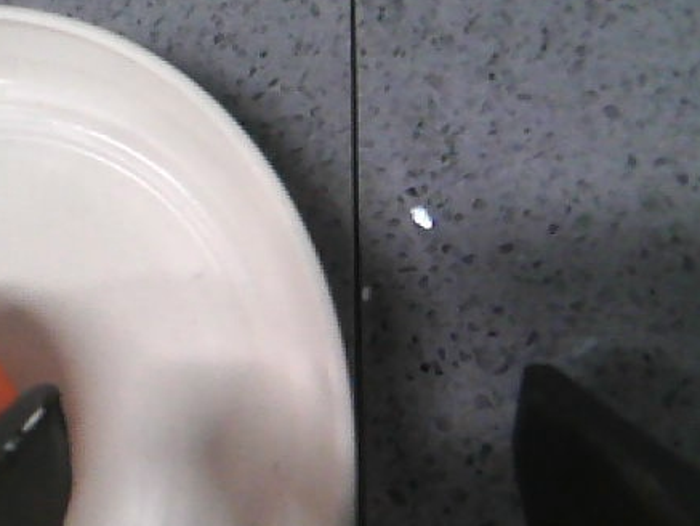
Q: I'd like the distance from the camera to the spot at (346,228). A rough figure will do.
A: 6 inches
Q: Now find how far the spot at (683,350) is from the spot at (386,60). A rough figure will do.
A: 3 inches
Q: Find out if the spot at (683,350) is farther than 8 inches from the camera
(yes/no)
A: no
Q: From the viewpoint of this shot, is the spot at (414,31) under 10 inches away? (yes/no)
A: yes
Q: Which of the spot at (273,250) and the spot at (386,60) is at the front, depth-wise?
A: the spot at (273,250)
